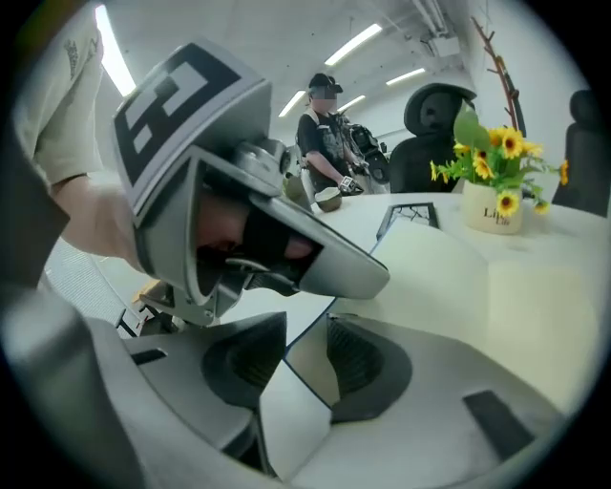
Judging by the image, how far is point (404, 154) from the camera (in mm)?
318

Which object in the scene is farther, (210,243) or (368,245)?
(368,245)

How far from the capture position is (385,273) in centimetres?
10.3

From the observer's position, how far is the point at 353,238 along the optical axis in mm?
301

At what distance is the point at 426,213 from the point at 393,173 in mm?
192

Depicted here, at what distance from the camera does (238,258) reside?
3.18 inches

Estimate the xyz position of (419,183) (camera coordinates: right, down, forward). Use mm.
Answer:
(348, -178, 361)

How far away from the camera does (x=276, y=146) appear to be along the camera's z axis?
9.9cm

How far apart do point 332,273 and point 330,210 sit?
442mm

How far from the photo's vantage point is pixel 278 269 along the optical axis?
0.278 ft

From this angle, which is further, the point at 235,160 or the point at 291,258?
the point at 291,258

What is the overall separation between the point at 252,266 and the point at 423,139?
50.7 cm

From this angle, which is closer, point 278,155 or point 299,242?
point 299,242

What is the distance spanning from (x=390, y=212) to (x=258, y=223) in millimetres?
330

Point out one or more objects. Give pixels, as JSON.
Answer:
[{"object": "person", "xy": [325, 135]}]

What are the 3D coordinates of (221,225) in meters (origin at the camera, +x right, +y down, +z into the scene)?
(-0.045, -0.008, 0.069)

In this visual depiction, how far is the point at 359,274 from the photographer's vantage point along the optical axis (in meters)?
0.096

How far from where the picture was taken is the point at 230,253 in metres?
0.082
